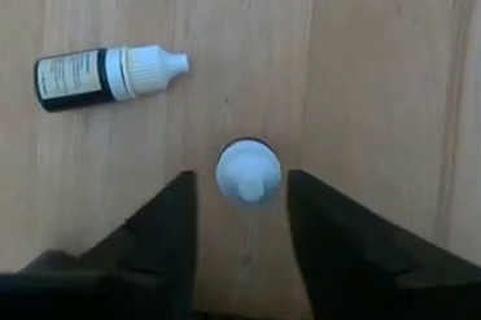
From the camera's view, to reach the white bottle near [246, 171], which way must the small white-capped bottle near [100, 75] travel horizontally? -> right
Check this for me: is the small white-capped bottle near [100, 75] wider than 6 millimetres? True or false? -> true
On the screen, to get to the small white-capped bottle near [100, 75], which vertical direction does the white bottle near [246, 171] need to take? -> up
